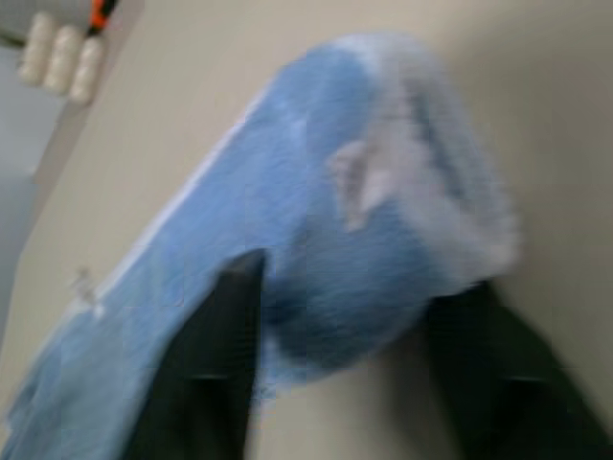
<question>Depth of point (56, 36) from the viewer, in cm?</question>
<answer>about 52.3 centimeters</answer>
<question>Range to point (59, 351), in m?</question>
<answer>about 0.277 meters</answer>
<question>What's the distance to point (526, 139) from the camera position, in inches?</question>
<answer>about 2.9 inches</answer>
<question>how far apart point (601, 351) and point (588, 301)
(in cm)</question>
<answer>about 0.8 centimeters</answer>
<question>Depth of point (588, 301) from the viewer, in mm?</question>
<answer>about 64 millimeters</answer>
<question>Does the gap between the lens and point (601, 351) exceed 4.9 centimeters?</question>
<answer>yes</answer>
